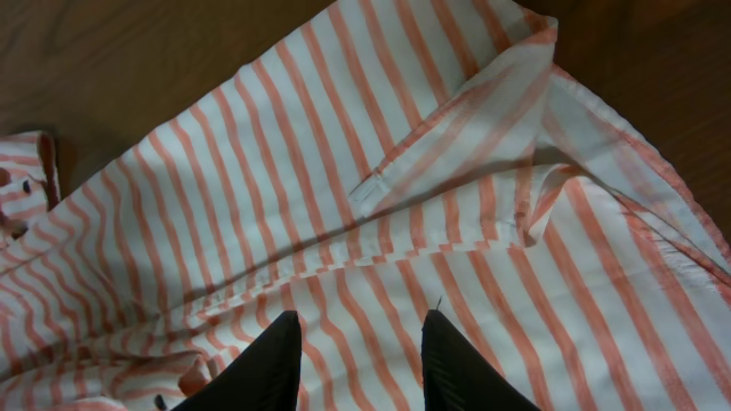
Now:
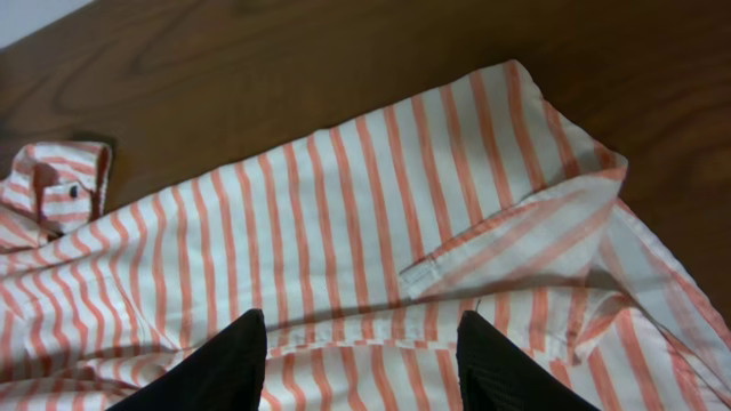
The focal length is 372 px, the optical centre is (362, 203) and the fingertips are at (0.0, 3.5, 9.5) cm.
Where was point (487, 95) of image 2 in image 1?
out of view
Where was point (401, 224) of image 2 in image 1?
[342, 145]
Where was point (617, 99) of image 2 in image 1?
out of view
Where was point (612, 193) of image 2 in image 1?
[547, 59]
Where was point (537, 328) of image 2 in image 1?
[487, 217]
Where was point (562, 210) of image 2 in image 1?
[498, 91]
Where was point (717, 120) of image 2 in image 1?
out of view
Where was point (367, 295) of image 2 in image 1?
[322, 223]
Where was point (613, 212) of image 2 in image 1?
[552, 81]
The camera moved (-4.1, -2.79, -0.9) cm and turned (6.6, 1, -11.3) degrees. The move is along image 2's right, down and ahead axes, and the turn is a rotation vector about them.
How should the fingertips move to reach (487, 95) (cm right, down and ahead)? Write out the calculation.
Match in image 1: out of view, so can't triangulate
Depth by eye ≈ 25.7 cm
Right of the camera = (x - centre x) * depth / focal length = (487 - 362) * 25.7 / 372 = 8.6 cm
Down from the camera = (y - centre y) * depth / focal length = (95 - 203) * 25.7 / 372 = -7.5 cm
Offset = (right, down, depth) - fingertips = (8.6, -7.5, 25.7) - (0.0, 3.5, 9.5) = (8.6, -11.0, 16.2) cm
Between the fingers? no
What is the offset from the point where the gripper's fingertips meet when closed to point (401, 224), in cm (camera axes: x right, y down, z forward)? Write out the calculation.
Match in image 1: (342, 145)
Lens distortion: small
With the camera's turn undone = (342, 145) rotated by (-6.6, -1, 11.3) degrees = (343, 185)
Parallax in x = 343 - 401 = -58 px
Pixels from centre = 343 - 362 = -19 px
Depth = (focal length * move right - pixels from centre * move ahead) / parallax = (372 * (-4.1) - (-19) * (-0.9)) / (-58) = (-1525.2 - 17.1) / (-58) = -1542.3 / (-58) = 26.6 cm
Right of the camera = (x - centre x) * depth / focal length = (401 - 362) * 26.6 / 372 = 2.8 cm
Down from the camera = (y - centre y) * depth / focal length = (224 - 203) * 26.6 / 372 = 1.5 cm
Offset = (right, down, depth) - fingertips = (2.8, 1.5, 26.6) - (0.0, 3.5, 9.5) = (2.8, -2.0, 17.1) cm
Between the fingers? no
